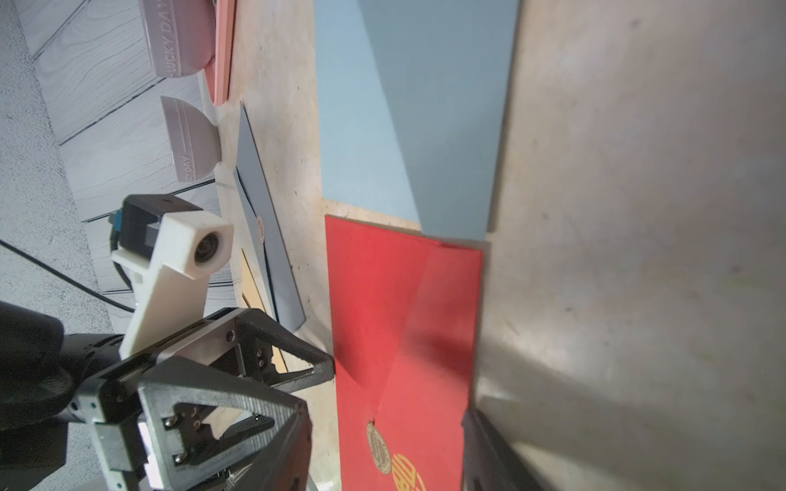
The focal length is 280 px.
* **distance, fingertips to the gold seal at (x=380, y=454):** 7 centimetres
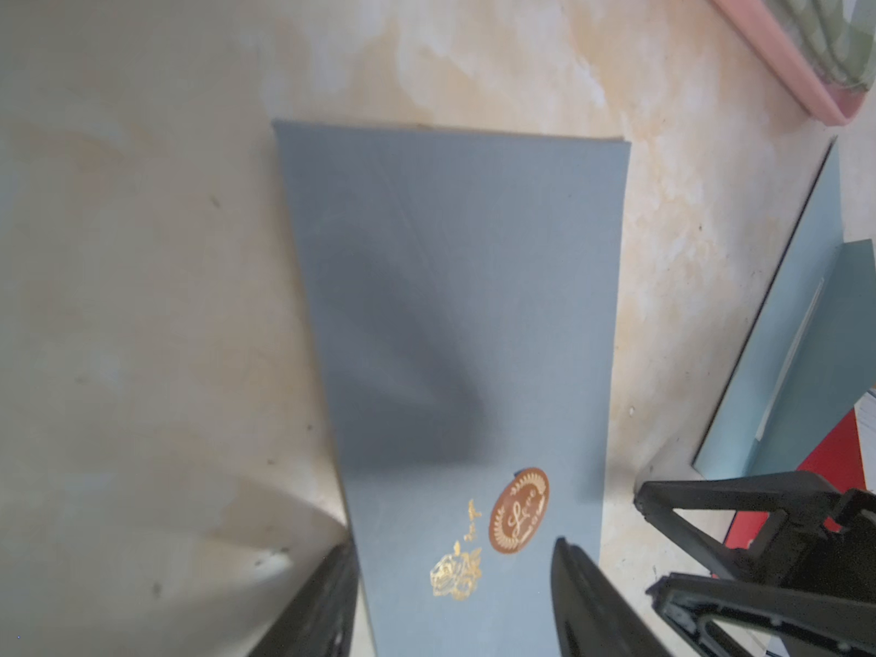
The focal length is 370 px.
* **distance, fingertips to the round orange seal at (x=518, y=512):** 4 centimetres
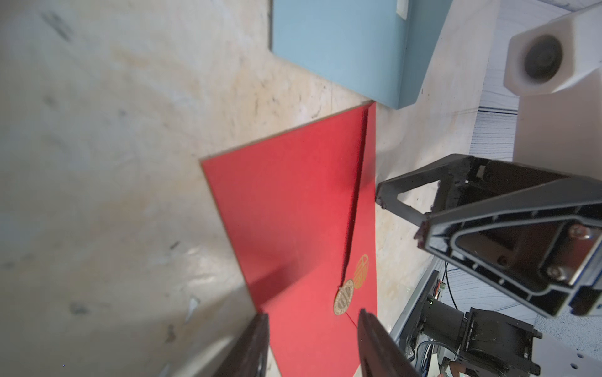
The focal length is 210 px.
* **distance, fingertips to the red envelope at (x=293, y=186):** 6 centimetres
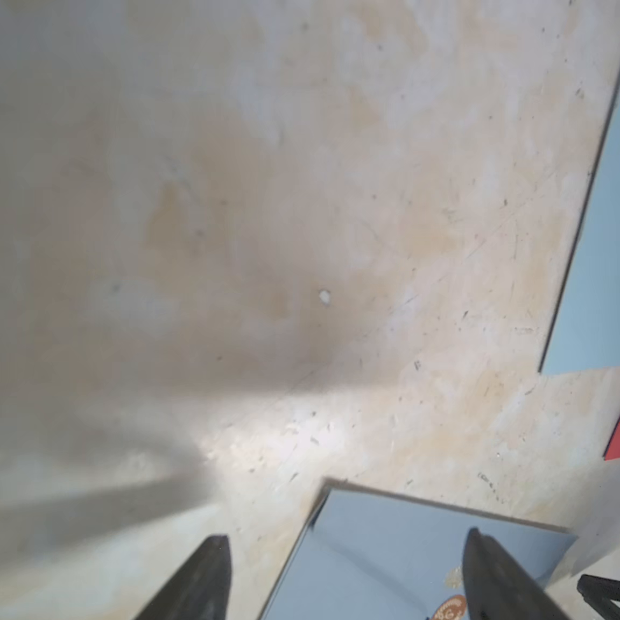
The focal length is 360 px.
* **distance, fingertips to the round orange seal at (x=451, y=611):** 15 centimetres
